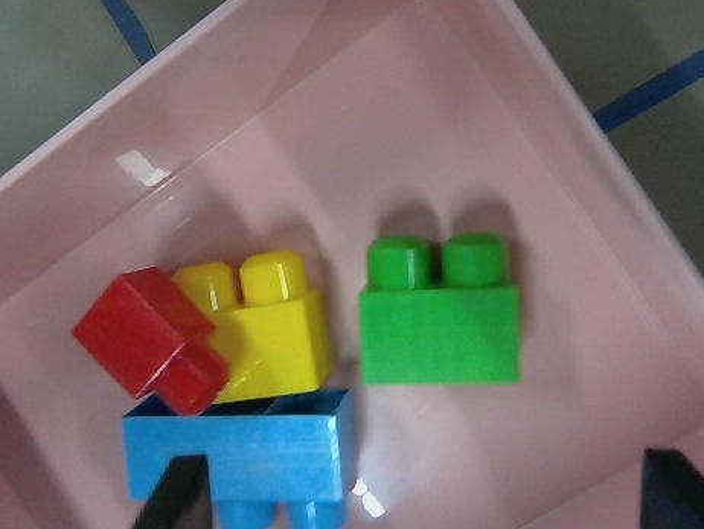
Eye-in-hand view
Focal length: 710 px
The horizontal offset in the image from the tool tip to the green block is 1.2 centimetres to the right.
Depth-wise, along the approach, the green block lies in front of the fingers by 11.8 centimetres.
